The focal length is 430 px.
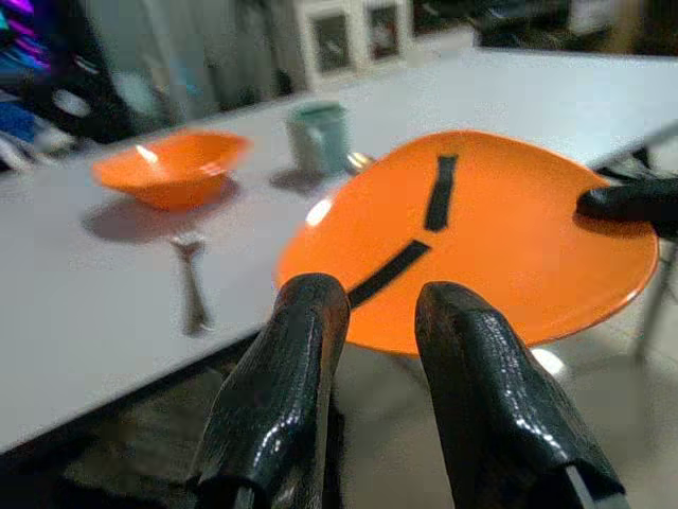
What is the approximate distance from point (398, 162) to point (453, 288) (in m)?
0.264

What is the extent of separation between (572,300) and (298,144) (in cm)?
39.3

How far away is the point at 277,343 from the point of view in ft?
0.223

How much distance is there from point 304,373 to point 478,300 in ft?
0.129

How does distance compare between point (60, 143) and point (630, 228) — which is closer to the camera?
point (630, 228)

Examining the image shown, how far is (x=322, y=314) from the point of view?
3.08 inches

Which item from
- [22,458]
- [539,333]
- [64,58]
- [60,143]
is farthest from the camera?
[64,58]

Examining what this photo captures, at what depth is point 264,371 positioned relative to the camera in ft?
0.206

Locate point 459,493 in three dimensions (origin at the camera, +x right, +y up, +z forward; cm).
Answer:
(1.9, -3.9, 7.0)

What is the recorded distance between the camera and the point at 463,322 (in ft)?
0.245

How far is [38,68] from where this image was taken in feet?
3.025

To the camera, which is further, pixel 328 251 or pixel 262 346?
pixel 328 251

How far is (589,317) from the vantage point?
0.666 ft

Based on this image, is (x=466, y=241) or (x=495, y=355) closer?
(x=495, y=355)

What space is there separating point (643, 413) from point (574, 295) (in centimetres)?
89.3

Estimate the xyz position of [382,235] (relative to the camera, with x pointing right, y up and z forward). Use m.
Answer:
(0.029, 0.014, 0.299)

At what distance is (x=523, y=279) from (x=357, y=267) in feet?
0.326

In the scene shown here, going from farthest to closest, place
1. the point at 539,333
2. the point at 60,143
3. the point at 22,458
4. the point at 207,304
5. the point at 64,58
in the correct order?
the point at 64,58 → the point at 60,143 → the point at 207,304 → the point at 22,458 → the point at 539,333

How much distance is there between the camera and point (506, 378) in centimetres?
6.2

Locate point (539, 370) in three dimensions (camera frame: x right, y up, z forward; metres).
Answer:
(0.030, -0.017, 0.064)

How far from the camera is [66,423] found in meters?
0.270

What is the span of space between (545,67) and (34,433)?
3.214 feet

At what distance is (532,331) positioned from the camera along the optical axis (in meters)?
0.205
